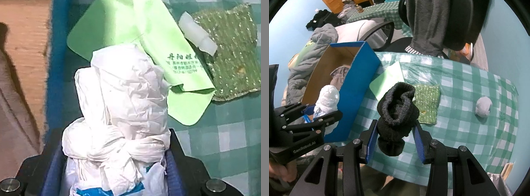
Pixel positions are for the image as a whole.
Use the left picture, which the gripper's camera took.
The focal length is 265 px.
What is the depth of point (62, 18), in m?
0.228
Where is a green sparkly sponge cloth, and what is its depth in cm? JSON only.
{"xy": [233, 52], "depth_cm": 27.5}
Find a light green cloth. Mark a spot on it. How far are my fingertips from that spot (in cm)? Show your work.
Where the fingertips would meet: at (110, 135), depth ≈ 13.1 cm
Light green cloth: at (130, 17), depth ≈ 29.1 cm
Forward = object depth - fingertip depth = 29.1 - 13.1 = 16.0 cm
Right of the fingertips ≈ 2.2 cm
Down from the fingertips ≈ -9.0 cm
Distance = sqrt(forward^2 + right^2 + down^2) = sqrt(16.0^2 + 2.2^2 + (-9.0)^2) = 18.5 cm
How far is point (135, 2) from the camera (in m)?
0.291
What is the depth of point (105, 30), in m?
0.287
